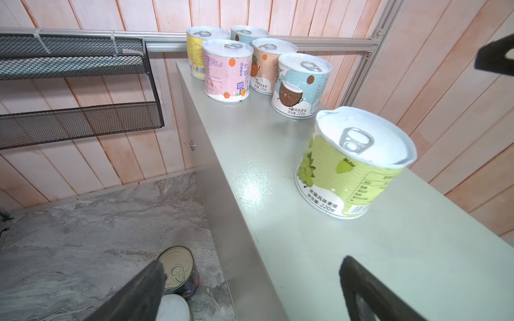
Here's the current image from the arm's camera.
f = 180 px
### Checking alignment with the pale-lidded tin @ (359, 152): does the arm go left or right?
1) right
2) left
1

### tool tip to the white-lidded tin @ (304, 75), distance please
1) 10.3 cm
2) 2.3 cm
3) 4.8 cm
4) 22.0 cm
4

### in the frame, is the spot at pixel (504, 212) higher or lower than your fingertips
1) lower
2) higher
2

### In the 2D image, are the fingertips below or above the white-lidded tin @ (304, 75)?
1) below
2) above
1

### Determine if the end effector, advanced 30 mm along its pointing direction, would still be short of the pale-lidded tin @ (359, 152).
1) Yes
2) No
1

